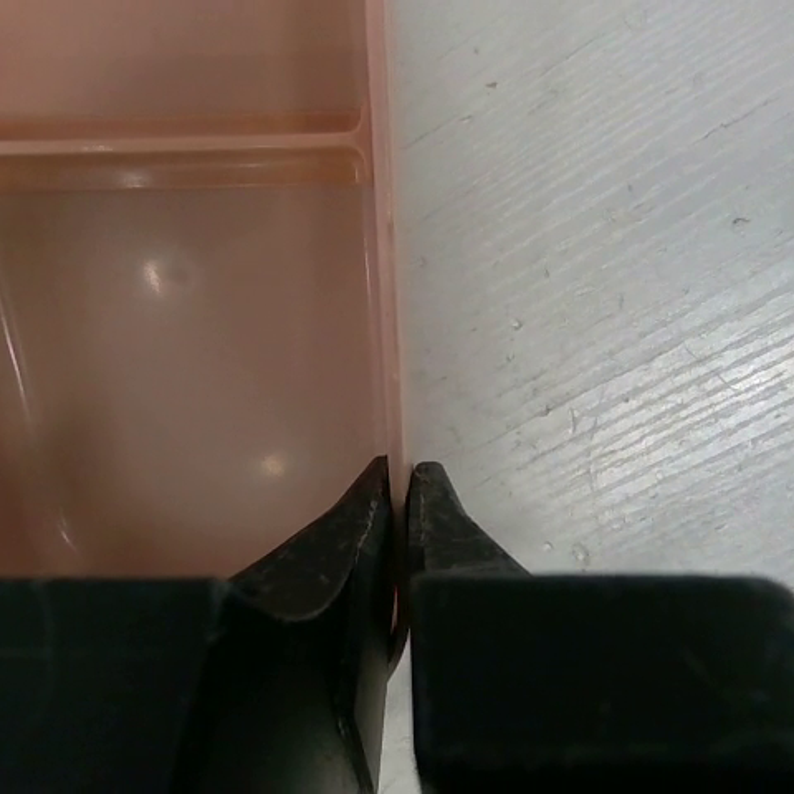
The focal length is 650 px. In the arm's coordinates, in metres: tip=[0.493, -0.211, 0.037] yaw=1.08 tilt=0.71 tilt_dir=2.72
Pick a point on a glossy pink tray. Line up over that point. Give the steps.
Glossy pink tray: at (154, 290)
Where the gripper would land: (415, 454)
Offset right in the picture: about -0.063 m
Offset up in the picture: about 0.042 m
Picture right, in the arm's axes = (cos(yaw), sin(yaw)) = (cos(1.08), sin(1.08)) = (0.471, 0.882)
Picture up, in the arm's axes = (-sin(yaw), cos(yaw)) = (-0.882, 0.471)
Move = offset right * picture right + offset up * picture up = -0.063 * (0.471, 0.882) + 0.042 * (-0.882, 0.471) = (-0.067, -0.036) m
Target = tip + move = (0.493, -0.211) + (-0.067, -0.036) = (0.426, -0.247) m
Length of the move = sqrt((-0.067)^2 + (-0.036)^2) = 0.076 m
Already lined up (within 0.02 m)? 0.076 >= 0.02, so no
